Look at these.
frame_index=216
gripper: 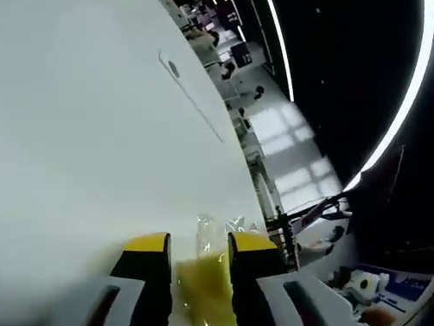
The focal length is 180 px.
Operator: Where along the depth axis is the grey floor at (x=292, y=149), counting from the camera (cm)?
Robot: Looks like 490.3 centimeters.
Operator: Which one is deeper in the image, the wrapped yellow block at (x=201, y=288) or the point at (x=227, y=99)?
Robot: The point at (x=227, y=99), I'd say.
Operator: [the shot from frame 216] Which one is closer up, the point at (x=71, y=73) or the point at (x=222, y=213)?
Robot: The point at (x=71, y=73) is closer to the camera.
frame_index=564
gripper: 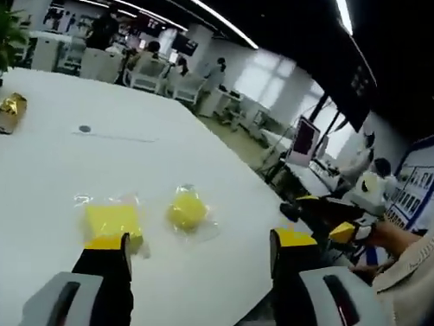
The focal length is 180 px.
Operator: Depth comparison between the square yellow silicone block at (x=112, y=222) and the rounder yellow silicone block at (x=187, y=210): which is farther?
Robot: The rounder yellow silicone block is more distant.
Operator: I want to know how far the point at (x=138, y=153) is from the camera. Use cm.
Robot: I'd say 50.3 centimeters.
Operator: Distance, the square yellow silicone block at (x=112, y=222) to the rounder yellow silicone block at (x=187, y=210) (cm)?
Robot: approx 16.3 centimeters
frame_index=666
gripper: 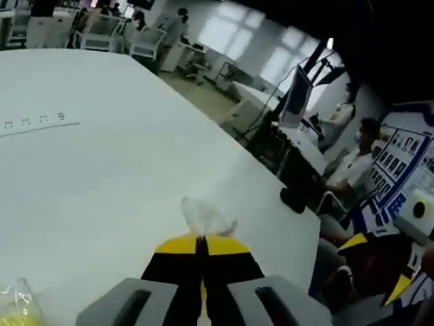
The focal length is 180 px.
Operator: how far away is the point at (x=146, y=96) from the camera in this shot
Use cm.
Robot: It's roughly 52.8 centimeters from the lens.
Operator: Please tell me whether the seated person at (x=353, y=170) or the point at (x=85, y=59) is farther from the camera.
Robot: The seated person at (x=353, y=170), by depth.
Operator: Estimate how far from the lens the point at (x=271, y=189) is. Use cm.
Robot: It's roughly 50.1 centimeters from the lens.
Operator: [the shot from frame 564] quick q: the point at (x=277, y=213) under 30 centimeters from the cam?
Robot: no
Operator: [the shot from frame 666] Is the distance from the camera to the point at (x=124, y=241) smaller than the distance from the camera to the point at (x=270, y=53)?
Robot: yes
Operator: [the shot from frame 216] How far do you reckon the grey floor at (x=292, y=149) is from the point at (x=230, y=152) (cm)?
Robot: 484.1 centimeters
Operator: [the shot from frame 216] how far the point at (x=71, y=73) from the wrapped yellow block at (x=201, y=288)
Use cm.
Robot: 17.0 centimeters or so.
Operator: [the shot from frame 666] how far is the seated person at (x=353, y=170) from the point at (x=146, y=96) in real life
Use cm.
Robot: Around 160.5 centimeters.
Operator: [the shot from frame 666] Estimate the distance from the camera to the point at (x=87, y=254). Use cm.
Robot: 15.4 centimeters from the camera.
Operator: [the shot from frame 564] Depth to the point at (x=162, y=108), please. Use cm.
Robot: Its depth is about 96.3 centimeters.
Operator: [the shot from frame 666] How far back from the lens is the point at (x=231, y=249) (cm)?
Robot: The depth is 8.6 centimeters.
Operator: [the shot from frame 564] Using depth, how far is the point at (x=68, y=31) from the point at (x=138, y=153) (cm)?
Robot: Around 545.3 centimeters.
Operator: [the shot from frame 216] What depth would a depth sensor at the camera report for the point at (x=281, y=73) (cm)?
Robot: It's roughly 552.7 centimeters from the lens.
